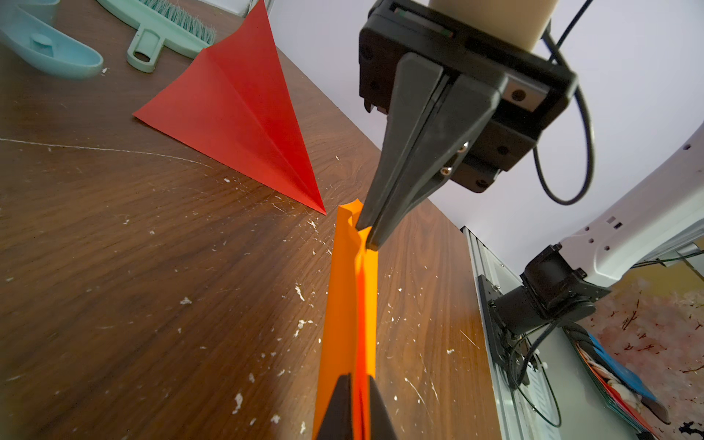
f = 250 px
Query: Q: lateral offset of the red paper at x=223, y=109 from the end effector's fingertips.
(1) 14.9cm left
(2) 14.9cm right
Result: 1
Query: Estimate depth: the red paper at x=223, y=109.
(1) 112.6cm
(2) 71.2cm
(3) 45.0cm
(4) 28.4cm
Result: 4
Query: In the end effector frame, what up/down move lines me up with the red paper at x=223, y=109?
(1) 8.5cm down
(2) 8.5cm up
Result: 2
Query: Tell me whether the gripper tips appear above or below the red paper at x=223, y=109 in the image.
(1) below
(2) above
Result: 1
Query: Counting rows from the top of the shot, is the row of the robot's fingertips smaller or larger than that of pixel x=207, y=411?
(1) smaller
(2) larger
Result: 1
